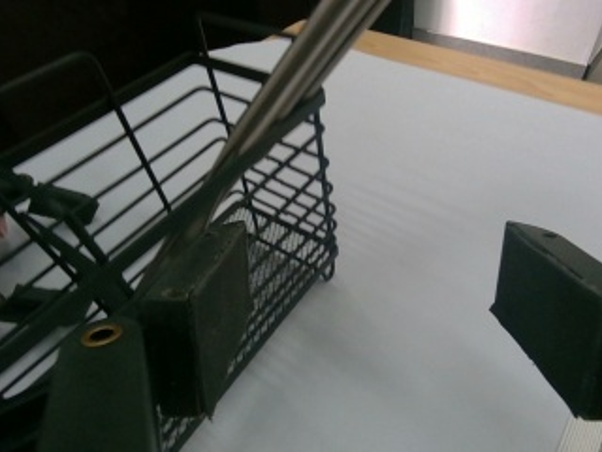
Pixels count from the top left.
The point at (230,51) has a depth from the camera of 509 millimetres.
As for the point at (375,292) and the point at (63,159), the farther away is the point at (63,159).
The straight-line distance between the point at (115,194) and the point at (326,366) is 231 millimetres.
Relative to the camera, the point at (115,194) sits at a depth of 348 millimetres.
With the point at (326,366) set to zero depth, the point at (40,38) sits at 816 millimetres.
